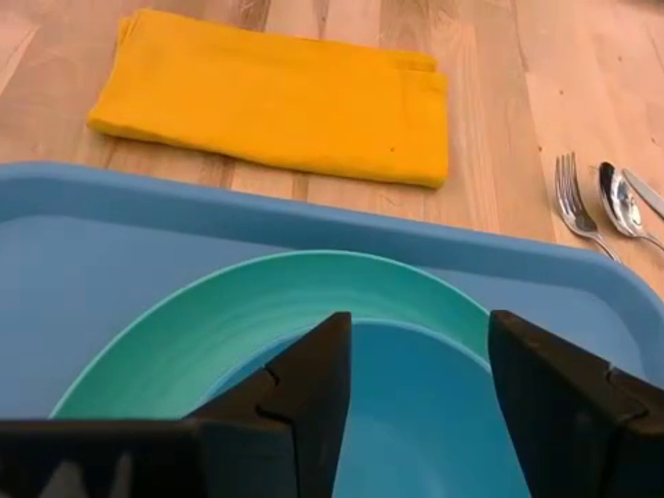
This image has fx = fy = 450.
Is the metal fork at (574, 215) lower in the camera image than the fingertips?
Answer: No.
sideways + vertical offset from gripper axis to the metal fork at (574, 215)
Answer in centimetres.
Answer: Go 14.4 cm to the right and 4.1 cm down.
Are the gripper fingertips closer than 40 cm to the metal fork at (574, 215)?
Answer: Yes
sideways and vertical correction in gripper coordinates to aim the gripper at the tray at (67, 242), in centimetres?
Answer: The sideways and vertical offset from the gripper's axis to the tray at (67, 242) is 17.8 cm to the left and 2.4 cm down.
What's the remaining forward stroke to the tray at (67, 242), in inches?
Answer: Roughly 5.1 in.
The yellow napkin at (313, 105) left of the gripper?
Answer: Yes
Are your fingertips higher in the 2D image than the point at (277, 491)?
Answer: Yes.
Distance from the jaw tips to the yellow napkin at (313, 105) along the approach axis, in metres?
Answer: Approximately 0.241 m.
